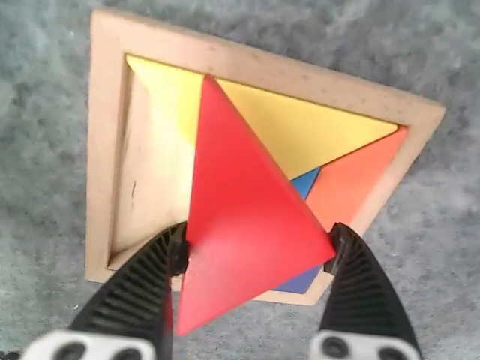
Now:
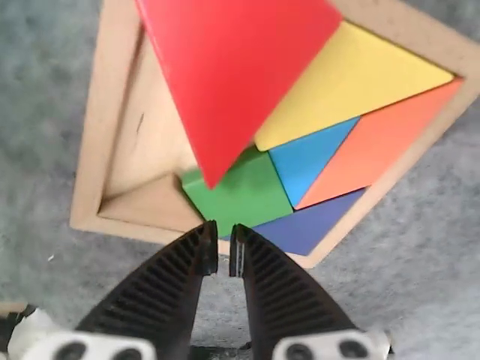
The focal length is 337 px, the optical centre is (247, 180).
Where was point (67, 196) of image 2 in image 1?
[83, 253]
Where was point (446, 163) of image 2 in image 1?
[424, 198]
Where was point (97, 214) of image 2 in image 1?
[107, 267]
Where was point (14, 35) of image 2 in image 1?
[28, 133]
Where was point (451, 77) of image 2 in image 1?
[396, 127]
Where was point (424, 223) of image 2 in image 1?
[420, 255]
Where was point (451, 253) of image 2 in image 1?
[459, 284]
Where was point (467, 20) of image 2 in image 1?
[404, 75]
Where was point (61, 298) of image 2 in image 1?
hidden
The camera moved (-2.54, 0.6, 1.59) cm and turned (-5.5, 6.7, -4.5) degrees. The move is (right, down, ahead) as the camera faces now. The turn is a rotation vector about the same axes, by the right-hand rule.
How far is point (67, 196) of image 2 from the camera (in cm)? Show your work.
Match in image 1: (83, 253)
Lens distortion: small
With the camera's turn undone = (83, 253) rotated by (5.5, -6.7, 4.5) degrees = (30, 208)
Shift in x = 30 - 67 = -37 px
Pixels from centre = 30 - 247 = -217 px
Depth = (focal length · move right - pixels from centre · move ahead) / shift = (337 · (-2.54) - (-217) · 1.59) / (-37) = (-855.98 - (-345.03)) / (-37) = -510.95 / (-37) = 13.8 cm
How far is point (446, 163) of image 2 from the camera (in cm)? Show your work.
Match in image 1: (424, 198)
Lens distortion: small
With the camera's turn undone = (424, 198) rotated by (5.5, -6.7, 4.5) degrees = (376, 177)
Shift in x = 376 - 446 = -70 px
Pixels from centre = 376 - 247 = 129 px
Depth = (focal length · move right - pixels from centre · move ahead) / shift = (337 · (-2.54) - 129 · 1.59) / (-70) = (-855.98 - 205.11) / (-70) = -1061.09 / (-70) = 15.2 cm
